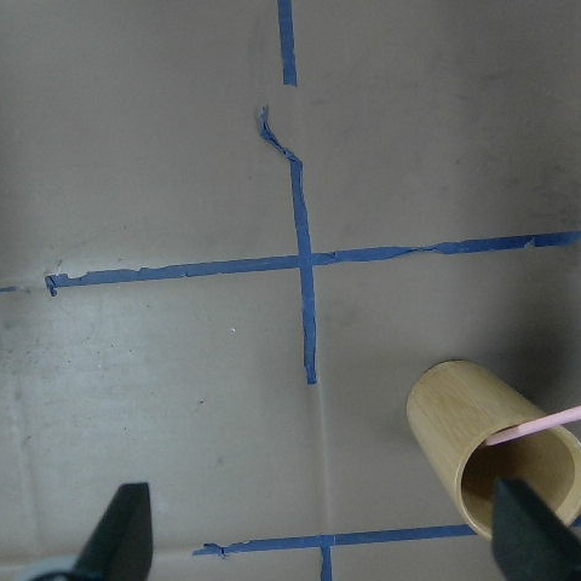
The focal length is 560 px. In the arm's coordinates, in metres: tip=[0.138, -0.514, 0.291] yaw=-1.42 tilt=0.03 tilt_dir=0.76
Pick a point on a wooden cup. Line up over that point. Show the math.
Wooden cup: at (493, 465)
Going straight down, the gripper lands at: (299, 337)
Gap right in the image ≈ 0.145 m
Gap up in the image ≈ -0.093 m
Image right, in the arm's axes = (cos(yaw), sin(yaw)) = (cos(-1.42), sin(-1.42)) = (0.150, -0.989)
Image up, in the arm's axes = (-sin(yaw), cos(yaw)) = (0.989, 0.150)
Move = gap right · image right + gap up · image up = 0.145 · (0.150, -0.989) + (-0.093) · (0.989, 0.150) = (-0.070, -0.157) m
Target = tip + move = (0.138, -0.514) + (-0.070, -0.157) = (0.068, -0.671) m
Length of the move = √((-0.070)² + (-0.157)²) = 0.172 m
Already lined up (within 0.02 m)? 0.172 ≥ 0.02, so no
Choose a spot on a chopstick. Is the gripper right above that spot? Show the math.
Chopstick: at (546, 421)
Going straight down, the gripper lands at: (299, 337)
Gap right in the image ≈ 0.139 m
Gap up in the image ≈ -0.029 m
Image right, in the arm's axes = (cos(yaw), sin(yaw)) = (cos(-1.42), sin(-1.42)) = (0.150, -0.989)
Image up, in the arm's axes = (-sin(yaw), cos(yaw)) = (0.989, 0.150)
Move = gap right · image right + gap up · image up = 0.139 · (0.150, -0.989) + (-0.029) · (0.989, 0.150) = (-0.008, -0.142) m
Target = tip + move = (0.138, -0.514) + (-0.008, -0.142) = (0.130, -0.656) m
Length of the move = √((-0.008)² + (-0.142)²) = 0.142 m
Lined up (within 0.02 m)? 0.142 ≥ 0.02, so no
